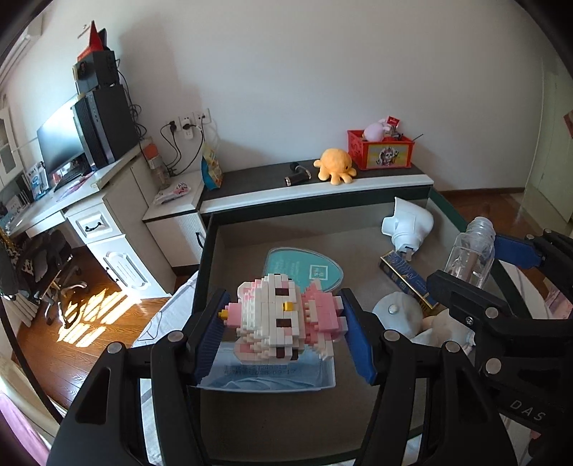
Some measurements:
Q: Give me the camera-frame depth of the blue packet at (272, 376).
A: Measured from the camera, the blue packet at (272, 376) is 10.7cm away.
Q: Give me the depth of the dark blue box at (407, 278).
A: Measured from the camera, the dark blue box at (407, 278) is 18.3cm away.
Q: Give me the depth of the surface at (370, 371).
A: Measured from the camera, the surface at (370, 371) is 6.2cm away.
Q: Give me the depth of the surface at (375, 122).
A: Measured from the camera, the surface at (375, 122) is 106.7cm away.
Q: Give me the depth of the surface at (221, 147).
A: Measured from the camera, the surface at (221, 147) is 109.7cm away.
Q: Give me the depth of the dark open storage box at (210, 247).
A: Measured from the camera, the dark open storage box at (210, 247) is 20.6cm away.
